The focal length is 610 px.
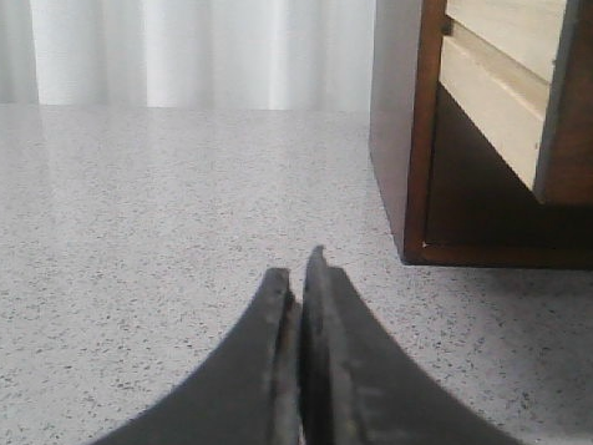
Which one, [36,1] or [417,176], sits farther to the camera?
[36,1]

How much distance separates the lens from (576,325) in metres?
0.32

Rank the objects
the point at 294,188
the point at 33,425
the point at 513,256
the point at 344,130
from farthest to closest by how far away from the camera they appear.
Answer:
the point at 344,130 → the point at 294,188 → the point at 513,256 → the point at 33,425

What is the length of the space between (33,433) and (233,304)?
116 mm

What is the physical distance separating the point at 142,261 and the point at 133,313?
5.9cm

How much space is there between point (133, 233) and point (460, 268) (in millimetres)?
214

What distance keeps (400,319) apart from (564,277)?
0.12 metres

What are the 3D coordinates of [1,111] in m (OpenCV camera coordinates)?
(-0.357, -0.135, 0.744)

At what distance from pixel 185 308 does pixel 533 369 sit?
17.4 centimetres

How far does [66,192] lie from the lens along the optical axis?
1.600 ft

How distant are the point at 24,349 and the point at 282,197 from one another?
0.23 meters

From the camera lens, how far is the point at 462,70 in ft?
0.94

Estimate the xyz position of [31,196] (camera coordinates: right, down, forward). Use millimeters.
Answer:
(-204, -21, 478)

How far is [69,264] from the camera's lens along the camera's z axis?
373 mm

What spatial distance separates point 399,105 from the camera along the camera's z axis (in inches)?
15.77

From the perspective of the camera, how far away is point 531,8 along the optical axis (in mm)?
197

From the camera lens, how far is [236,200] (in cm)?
47.6

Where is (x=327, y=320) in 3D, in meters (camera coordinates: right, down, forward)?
(0.005, 0.016, 0.098)

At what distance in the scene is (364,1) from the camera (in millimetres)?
702

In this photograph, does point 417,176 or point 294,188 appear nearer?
point 417,176

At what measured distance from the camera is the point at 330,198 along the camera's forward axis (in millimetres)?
482

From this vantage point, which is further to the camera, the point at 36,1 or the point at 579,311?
the point at 36,1

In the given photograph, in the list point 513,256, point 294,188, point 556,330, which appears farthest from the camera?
point 294,188
